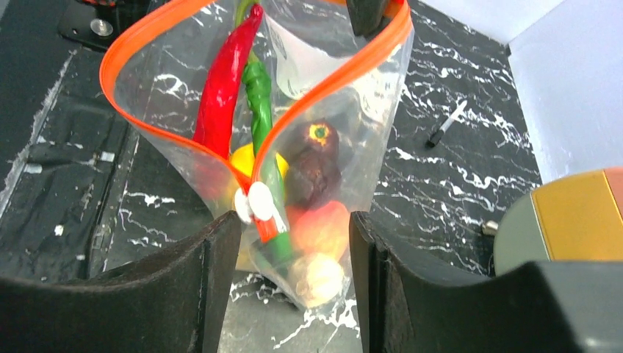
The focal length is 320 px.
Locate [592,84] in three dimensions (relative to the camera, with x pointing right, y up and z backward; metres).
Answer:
(0.533, 0.180, -0.598)

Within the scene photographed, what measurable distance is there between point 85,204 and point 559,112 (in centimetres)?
80.9

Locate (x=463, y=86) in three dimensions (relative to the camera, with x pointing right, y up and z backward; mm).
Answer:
(295, 181, -615)

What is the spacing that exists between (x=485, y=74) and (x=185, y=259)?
2.456ft

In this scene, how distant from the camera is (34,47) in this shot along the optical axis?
0.985 feet

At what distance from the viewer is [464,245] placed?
464 millimetres

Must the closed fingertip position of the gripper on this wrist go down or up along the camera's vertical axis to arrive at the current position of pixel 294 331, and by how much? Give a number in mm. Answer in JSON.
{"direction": "down", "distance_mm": 133}

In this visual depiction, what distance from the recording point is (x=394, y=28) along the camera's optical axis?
12.9 cm

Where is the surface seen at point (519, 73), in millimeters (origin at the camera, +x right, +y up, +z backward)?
(480, 247, -731)

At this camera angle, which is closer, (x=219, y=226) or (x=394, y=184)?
(x=219, y=226)

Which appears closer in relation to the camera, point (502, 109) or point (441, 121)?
point (441, 121)

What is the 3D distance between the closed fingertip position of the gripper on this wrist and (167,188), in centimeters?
20.9

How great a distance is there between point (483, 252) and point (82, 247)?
500mm

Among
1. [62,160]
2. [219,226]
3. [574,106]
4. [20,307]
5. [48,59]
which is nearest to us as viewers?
[20,307]

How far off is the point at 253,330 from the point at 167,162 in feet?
0.60

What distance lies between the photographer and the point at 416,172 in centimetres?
47.2

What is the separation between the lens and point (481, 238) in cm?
48.5

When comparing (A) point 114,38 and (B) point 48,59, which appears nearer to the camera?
(B) point 48,59

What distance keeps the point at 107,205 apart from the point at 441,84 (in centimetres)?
55.1

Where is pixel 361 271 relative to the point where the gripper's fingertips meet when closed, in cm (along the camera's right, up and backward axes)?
(2.6, -1.6, 3.2)

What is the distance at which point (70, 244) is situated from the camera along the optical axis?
0.26 m

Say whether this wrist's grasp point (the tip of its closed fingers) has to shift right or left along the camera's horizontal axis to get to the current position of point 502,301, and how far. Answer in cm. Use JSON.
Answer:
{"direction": "right", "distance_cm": 3.3}

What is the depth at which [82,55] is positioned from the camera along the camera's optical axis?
0.32m

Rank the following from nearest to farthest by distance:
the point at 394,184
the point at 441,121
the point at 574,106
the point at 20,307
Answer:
the point at 20,307 < the point at 394,184 < the point at 441,121 < the point at 574,106

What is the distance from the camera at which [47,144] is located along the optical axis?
278mm

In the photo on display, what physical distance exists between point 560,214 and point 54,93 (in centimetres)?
56.0

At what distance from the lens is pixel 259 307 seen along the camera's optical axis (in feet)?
1.01
